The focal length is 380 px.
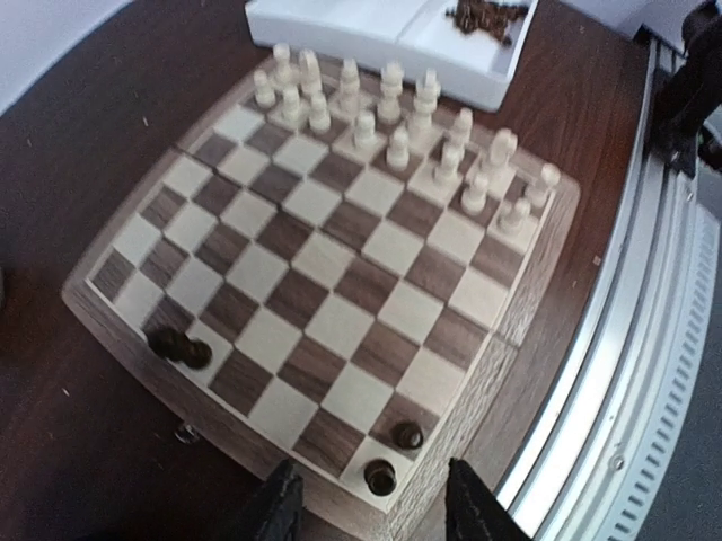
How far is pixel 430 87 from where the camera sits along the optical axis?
0.220 m

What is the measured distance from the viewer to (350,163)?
0.254m

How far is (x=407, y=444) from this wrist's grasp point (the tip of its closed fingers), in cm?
10.8

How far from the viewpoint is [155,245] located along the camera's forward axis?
0.230 meters

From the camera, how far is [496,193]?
0.821 ft

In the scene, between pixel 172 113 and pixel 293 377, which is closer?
pixel 293 377

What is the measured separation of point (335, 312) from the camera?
219 millimetres

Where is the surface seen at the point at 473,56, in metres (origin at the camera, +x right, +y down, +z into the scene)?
(0.104, -0.229, 0.331)

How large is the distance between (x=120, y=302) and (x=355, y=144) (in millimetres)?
197

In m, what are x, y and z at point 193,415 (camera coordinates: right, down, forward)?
(-0.103, 0.078, 0.197)

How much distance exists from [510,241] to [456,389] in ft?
0.337

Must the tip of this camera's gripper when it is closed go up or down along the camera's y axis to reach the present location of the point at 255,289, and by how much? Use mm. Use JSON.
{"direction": "up", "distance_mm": 49}

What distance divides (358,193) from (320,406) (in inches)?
5.35

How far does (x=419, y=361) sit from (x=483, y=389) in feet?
0.136

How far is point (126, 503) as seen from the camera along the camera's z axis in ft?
0.638

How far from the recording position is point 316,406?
0.202 metres

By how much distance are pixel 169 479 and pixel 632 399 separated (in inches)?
12.94

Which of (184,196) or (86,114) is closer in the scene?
(184,196)

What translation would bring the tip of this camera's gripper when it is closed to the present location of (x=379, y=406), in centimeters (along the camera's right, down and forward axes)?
(0.4, 1.6, 11.0)

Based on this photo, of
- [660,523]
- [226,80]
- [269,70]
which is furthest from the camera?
[226,80]

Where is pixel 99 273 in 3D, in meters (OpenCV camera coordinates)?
(-0.192, -0.006, 0.223)

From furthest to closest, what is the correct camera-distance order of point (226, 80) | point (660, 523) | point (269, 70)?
1. point (226, 80)
2. point (269, 70)
3. point (660, 523)

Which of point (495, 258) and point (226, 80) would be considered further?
point (226, 80)

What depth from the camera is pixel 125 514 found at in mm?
192

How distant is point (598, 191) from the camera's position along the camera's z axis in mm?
286

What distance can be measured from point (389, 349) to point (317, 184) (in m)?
0.119

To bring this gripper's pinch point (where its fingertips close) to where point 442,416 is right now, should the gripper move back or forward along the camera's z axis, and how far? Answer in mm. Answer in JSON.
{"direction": "forward", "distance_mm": 108}
